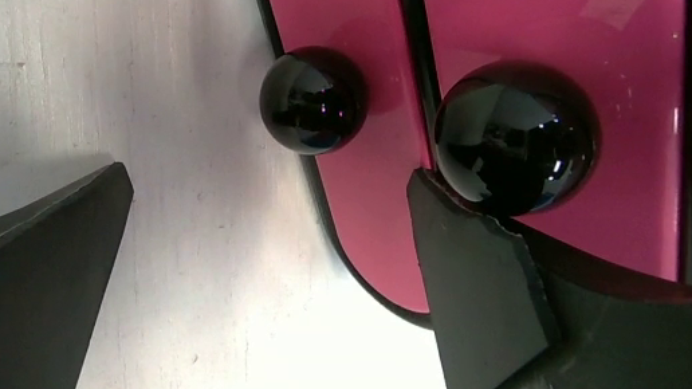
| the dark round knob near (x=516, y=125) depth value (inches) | 3.7 |
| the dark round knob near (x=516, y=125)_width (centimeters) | 2.9 |
